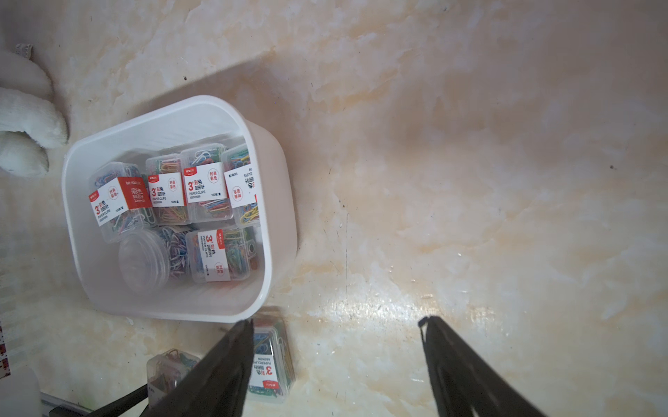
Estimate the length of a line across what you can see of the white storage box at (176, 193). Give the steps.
Physical size ~ 16.4 cm
Endpoints: (161, 109), (200, 320)
Size in the image = sqrt((200 - 161)**2 + (320 - 109)**2) = 215 px
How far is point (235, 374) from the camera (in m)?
0.08
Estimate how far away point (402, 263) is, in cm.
20.4
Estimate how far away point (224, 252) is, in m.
0.23
